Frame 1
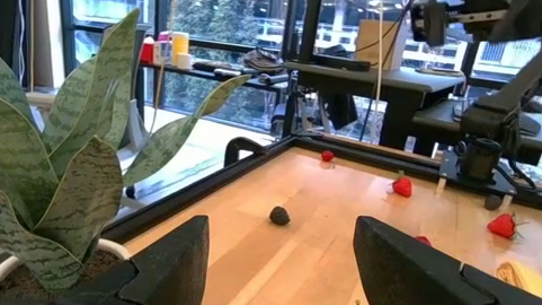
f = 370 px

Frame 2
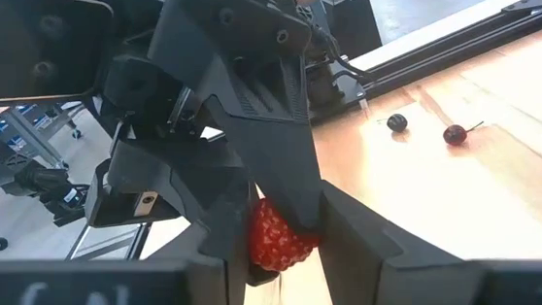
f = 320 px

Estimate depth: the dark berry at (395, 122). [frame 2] ~1.4 feet
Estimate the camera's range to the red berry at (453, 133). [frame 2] ~1.2 feet
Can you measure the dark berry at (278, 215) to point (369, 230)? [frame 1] ~1.3 feet
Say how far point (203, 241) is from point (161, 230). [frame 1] ~1.2 feet
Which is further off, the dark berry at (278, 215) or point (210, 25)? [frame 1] point (210, 25)
